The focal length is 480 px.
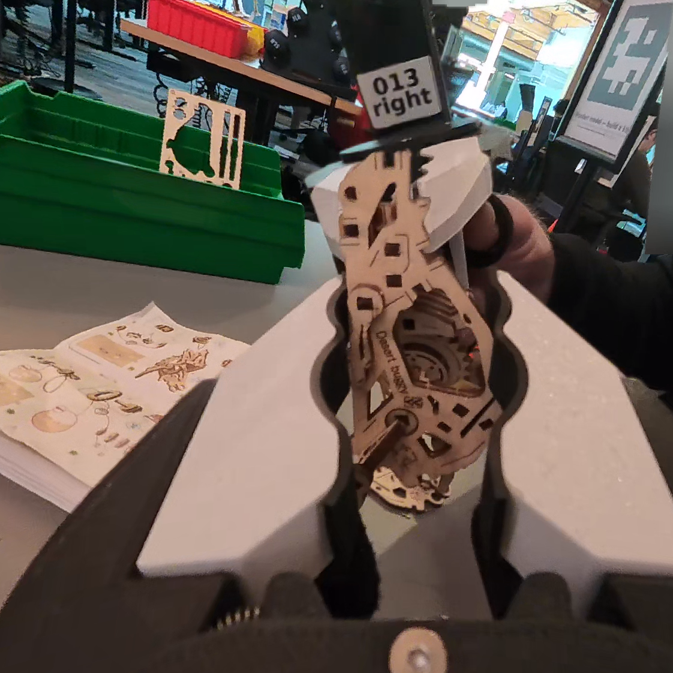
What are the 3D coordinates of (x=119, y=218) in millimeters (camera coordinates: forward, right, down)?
(489, -192, -111)

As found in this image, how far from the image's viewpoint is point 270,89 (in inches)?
66.68

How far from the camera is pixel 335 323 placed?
0.11 m

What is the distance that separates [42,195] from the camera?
0.47 meters

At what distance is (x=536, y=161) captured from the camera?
3.11m

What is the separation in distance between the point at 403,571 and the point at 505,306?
0.24 meters

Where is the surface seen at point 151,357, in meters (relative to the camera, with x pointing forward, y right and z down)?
(0.396, -0.133, 0.015)

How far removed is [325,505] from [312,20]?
6.459ft

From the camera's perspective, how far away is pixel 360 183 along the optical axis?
4.41 inches

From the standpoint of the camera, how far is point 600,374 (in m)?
0.09

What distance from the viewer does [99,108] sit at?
2.014 feet

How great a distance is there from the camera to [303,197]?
2.93m

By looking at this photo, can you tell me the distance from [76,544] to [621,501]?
0.245 feet

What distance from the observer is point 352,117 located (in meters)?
1.73

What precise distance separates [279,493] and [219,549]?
0.01 m

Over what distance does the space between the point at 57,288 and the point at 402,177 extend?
42.6cm

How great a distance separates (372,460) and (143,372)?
0.955ft

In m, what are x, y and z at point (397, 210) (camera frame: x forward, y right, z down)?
(0.112, 0.015, -0.030)
